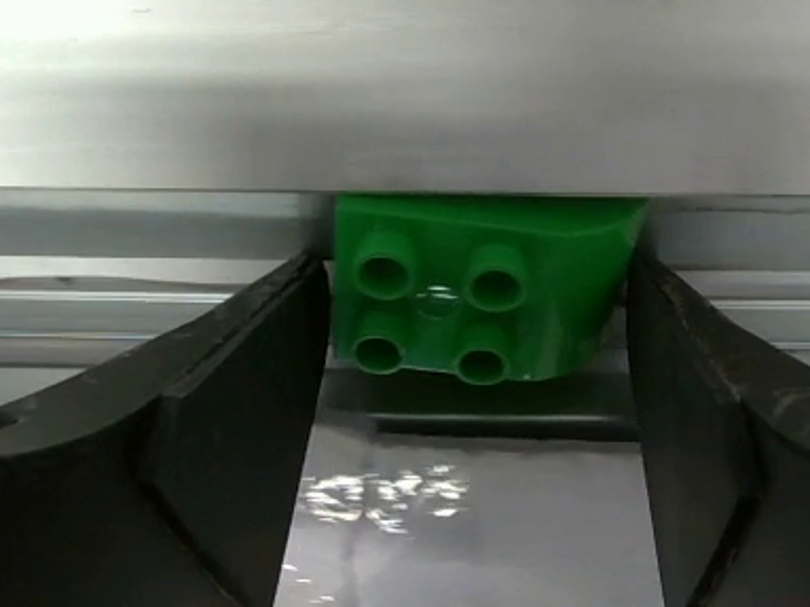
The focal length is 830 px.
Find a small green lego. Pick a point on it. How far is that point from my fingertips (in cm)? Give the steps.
Where the fingertips would meet: at (472, 275), depth ≈ 14.9 cm
Small green lego: at (483, 288), depth ≈ 12.1 cm
Forward = object depth - fingertip depth = 12.1 - 14.9 = -2.8 cm
Right of the fingertips ≈ 0.3 cm
Down from the fingertips ≈ -0.1 cm
Distance = √(forward² + right² + down²) = √((-2.8)² + 0.3² + (-0.1)²) = 2.8 cm
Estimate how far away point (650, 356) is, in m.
0.113
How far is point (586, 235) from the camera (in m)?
0.118
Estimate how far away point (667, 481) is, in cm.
10.1
